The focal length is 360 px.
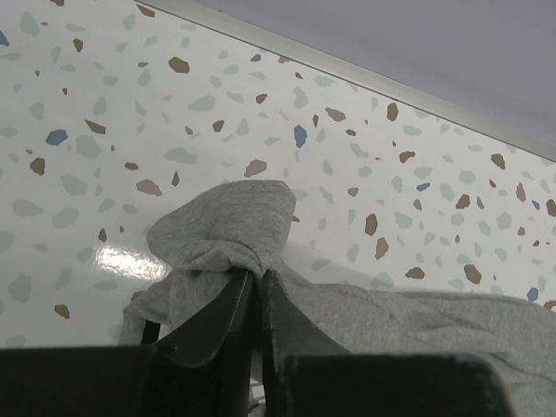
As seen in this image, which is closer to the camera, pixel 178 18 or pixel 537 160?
pixel 178 18

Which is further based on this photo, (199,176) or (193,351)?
(199,176)

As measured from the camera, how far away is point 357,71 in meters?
0.37

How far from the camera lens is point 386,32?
1.088 ft

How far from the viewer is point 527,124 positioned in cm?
39.7

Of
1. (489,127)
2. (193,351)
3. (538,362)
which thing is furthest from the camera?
(489,127)

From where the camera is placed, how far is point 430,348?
305mm

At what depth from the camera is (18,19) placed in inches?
11.75

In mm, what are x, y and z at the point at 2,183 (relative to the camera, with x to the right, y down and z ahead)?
(-205, -18, 268)

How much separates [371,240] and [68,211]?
0.819ft

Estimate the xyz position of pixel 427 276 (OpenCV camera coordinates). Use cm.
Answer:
(13.7, 6.3, 33.0)

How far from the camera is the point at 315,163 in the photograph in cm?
33.0

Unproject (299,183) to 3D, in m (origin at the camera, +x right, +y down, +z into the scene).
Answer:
(0.019, -0.022, 0.322)

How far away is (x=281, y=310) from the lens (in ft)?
0.32

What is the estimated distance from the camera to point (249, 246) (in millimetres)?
160

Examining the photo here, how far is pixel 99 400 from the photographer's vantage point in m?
0.03

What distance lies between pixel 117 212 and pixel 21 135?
0.308 feet

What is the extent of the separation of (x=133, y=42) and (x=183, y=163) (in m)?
0.12

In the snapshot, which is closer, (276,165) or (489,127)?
(276,165)

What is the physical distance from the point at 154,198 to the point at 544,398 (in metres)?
0.39

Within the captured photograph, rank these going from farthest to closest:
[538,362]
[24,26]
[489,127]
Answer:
[489,127]
[538,362]
[24,26]

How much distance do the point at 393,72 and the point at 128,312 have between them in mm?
334
